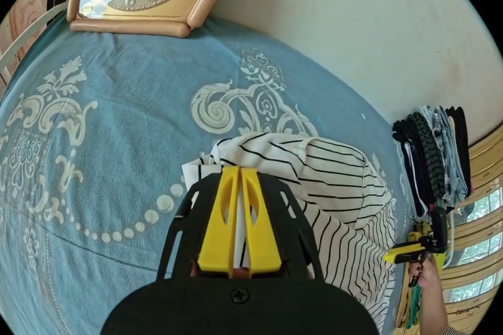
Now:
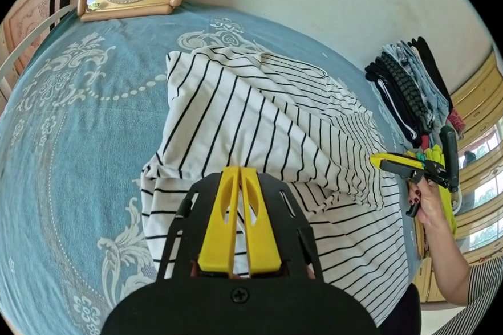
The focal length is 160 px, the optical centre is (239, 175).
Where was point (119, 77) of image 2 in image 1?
[103, 188]
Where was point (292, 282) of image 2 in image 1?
on the gripper
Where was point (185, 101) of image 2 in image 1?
hidden
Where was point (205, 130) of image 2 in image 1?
hidden
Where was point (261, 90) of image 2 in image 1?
hidden
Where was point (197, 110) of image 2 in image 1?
hidden
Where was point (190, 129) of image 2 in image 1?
hidden
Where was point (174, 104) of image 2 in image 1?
hidden
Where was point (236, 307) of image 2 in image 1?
on the gripper
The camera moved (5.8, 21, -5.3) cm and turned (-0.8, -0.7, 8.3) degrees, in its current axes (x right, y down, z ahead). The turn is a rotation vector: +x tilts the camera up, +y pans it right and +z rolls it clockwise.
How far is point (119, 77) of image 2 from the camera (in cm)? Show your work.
Match in image 1: (103, 188)
Lens distortion: too large to triangulate
Estimated depth ~ 20.4 cm
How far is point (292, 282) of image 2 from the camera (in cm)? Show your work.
Match in image 1: it moves with the camera, so can't triangulate
Estimated depth ~ 5.0 cm
